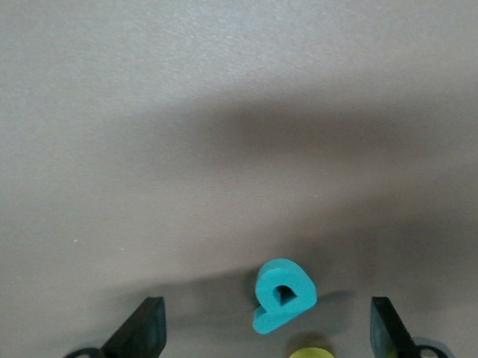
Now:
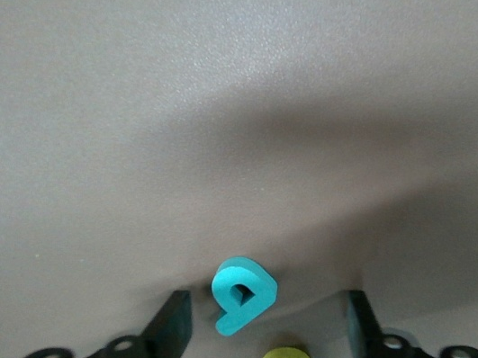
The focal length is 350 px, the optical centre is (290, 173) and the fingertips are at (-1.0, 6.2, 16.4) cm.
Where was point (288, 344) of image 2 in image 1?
[315, 345]
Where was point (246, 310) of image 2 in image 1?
[286, 310]
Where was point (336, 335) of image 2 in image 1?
[359, 338]
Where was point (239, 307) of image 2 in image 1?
[279, 307]
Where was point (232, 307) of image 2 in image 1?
[273, 306]
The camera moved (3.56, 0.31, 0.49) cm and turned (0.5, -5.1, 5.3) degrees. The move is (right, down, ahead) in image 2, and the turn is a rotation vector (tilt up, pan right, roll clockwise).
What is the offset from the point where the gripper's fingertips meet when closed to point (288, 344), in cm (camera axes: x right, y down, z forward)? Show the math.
Match in image 1: (315, 345)
Lens distortion: small
With the camera's turn undone = (315, 345) rotated by (-0.5, 5.1, -5.3) degrees = (363, 346)
Disparity in x = 363 - 288 = 75 px
Pixels from centre = 363 - 290 = 73 px
Depth = (focal length * move right - pixels from centre * move ahead) / disparity = (350 * 3.56 - 73 * 0.49) / 75 = (1246 - 35.77) / 75 = 1210.23 / 75 = 16.1 cm
Right of the camera = (x - centre x) * depth / focal length = (288 - 290) * 16.1 / 350 = -0.1 cm
Down from the camera = (y - centre y) * depth / focal length = (344 - 173) * 16.1 / 350 = 7.9 cm
Offset = (right, down, depth) - fingertips = (-0.1, 7.9, 16.1) - (-1.0, 6.2, 16.4) = (0.9, 1.7, -0.3) cm
Would closing now pinch that exact spot? maybe
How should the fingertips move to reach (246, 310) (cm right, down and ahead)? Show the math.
Match in image 1: (286, 310)
Lens distortion: small
With the camera's turn undone = (286, 310) rotated by (-0.5, 5.1, -5.3) degrees = (330, 313)
Disparity in x = 330 - 246 = 84 px
Pixels from centre = 330 - 290 = 40 px
Depth = (focal length * move right - pixels from centre * move ahead) / disparity = (350 * 3.56 - 40 * 0.49) / 84 = (1246 - 19.6) / 84 = 1226.4 / 84 = 14.6 cm
Right of the camera = (x - centre x) * depth / focal length = (246 - 290) * 14.6 / 350 = -1.8 cm
Down from the camera = (y - centre y) * depth / focal length = (310 - 173) * 14.6 / 350 = 5.7 cm
Offset = (right, down, depth) - fingertips = (-1.8, 5.7, 14.6) - (-1.0, 6.2, 16.4) = (-0.8, -0.5, -1.8) cm
Would closing now pinch that exact spot? yes
